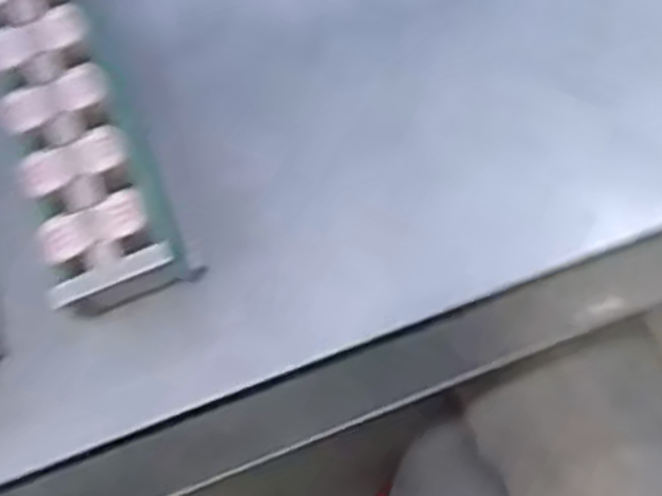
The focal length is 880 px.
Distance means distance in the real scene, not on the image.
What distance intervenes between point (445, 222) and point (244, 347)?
116 millimetres

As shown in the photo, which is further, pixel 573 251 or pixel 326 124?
pixel 326 124

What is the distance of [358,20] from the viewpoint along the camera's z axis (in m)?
0.482

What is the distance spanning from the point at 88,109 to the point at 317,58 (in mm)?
115

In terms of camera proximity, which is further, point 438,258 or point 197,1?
point 197,1

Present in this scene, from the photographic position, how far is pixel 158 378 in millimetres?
473

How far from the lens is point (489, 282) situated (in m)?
0.440

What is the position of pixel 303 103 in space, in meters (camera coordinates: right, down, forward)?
(-0.013, -0.077, 0.482)

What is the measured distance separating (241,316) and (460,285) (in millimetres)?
110

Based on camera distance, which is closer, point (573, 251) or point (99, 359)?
point (573, 251)

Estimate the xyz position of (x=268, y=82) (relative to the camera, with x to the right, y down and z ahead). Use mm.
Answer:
(-32, -89, 486)

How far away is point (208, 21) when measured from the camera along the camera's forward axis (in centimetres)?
49.1

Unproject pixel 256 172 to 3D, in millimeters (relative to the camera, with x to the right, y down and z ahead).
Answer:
(-37, -40, 482)

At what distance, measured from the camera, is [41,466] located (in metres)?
0.484

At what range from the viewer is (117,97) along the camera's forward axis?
0.472 meters

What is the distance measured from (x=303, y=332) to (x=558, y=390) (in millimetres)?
163

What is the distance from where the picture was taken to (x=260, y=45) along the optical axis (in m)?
0.490

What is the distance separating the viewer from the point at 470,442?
1.926 ft

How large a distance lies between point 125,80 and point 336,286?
15.1cm

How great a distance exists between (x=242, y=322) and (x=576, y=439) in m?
0.206

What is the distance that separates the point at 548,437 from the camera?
0.525 meters
